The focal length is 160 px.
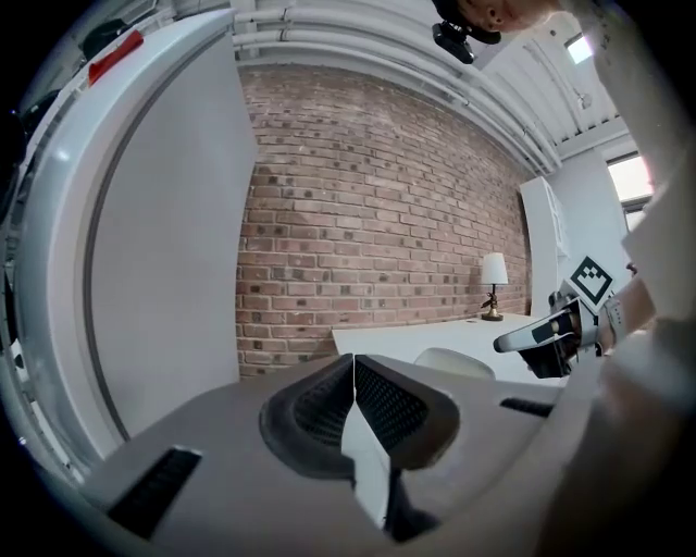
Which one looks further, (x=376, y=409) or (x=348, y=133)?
(x=348, y=133)

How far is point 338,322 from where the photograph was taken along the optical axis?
2.181 feet

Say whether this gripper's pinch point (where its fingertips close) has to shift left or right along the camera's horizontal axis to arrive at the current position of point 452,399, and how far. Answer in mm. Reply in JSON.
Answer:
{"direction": "right", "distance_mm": 32}

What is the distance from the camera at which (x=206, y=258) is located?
0.33 metres

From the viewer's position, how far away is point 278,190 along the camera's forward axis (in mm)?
618

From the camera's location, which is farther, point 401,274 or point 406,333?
point 401,274

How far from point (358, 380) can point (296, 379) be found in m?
0.04

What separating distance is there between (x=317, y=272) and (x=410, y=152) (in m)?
0.86

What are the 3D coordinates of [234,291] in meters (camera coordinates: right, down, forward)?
(-0.403, 0.051, 0.501)

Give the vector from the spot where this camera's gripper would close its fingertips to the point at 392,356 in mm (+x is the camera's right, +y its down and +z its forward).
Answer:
(109, 170, 314)

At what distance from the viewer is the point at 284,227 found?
622 millimetres

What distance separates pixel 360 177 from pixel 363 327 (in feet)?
2.27

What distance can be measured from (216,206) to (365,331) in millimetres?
660

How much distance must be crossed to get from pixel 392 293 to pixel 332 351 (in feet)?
1.20

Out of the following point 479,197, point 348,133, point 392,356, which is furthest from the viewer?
point 479,197

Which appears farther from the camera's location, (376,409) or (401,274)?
(401,274)

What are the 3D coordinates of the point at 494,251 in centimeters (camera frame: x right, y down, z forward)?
(101.1, -17.3, 92.9)

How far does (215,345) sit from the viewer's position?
0.36 meters

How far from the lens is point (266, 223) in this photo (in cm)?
60.6

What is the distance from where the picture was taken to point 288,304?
0.62 meters

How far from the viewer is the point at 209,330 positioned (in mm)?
335

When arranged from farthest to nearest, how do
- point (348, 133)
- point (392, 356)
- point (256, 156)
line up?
point (348, 133)
point (256, 156)
point (392, 356)

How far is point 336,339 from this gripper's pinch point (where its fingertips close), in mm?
468

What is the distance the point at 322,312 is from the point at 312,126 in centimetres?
91.7

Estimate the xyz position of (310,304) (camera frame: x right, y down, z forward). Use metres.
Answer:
(-0.158, 0.110, 0.639)

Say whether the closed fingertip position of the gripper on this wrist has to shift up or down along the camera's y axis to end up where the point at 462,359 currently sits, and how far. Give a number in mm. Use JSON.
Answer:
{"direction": "down", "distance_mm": 112}

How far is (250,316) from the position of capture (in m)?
0.58
